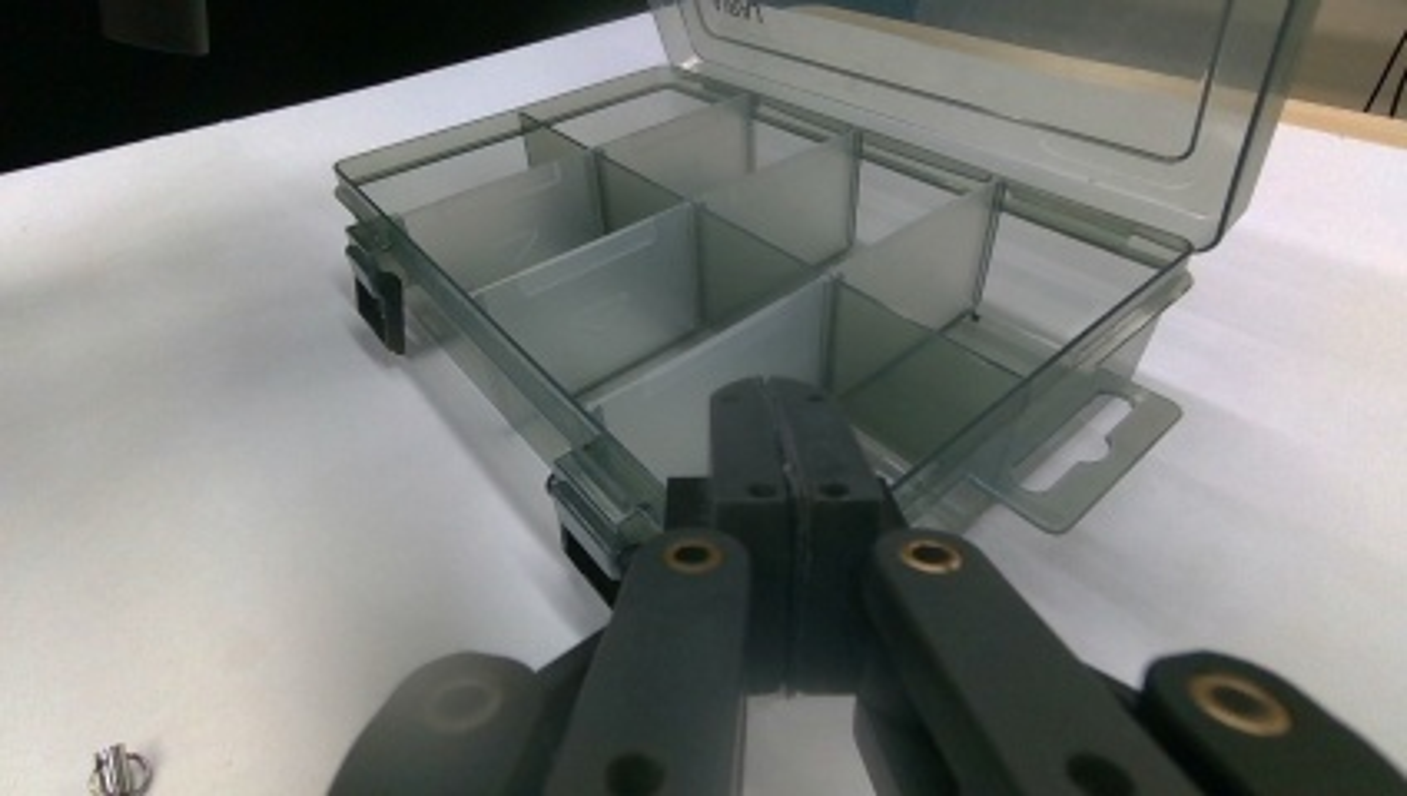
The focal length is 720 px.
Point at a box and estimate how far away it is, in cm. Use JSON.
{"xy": [881, 207], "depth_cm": 21.9}
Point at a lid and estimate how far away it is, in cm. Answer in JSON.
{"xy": [1100, 97], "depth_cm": 15.2}
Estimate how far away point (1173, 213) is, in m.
0.15
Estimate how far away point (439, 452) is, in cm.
18.2
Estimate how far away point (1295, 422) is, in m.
0.17
